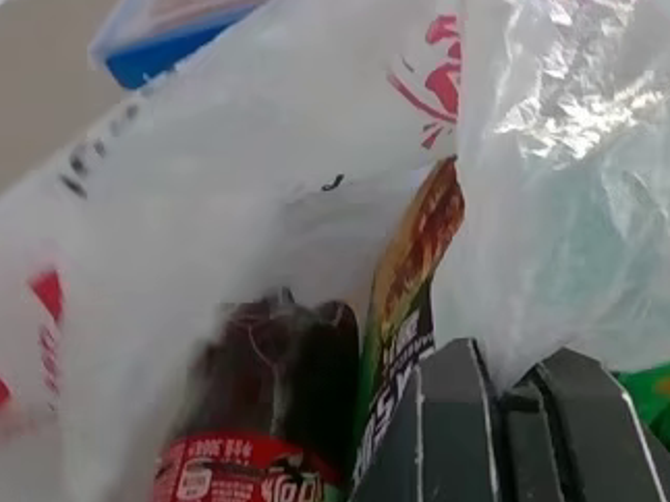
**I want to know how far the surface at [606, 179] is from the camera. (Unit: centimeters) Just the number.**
9.7

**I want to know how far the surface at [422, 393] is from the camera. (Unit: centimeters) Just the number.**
7.4

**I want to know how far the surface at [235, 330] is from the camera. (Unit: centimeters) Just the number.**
24.2

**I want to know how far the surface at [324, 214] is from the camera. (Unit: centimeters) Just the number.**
23.7

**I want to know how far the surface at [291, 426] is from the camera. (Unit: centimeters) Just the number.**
22.6

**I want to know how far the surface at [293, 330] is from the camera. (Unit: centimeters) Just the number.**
24.2

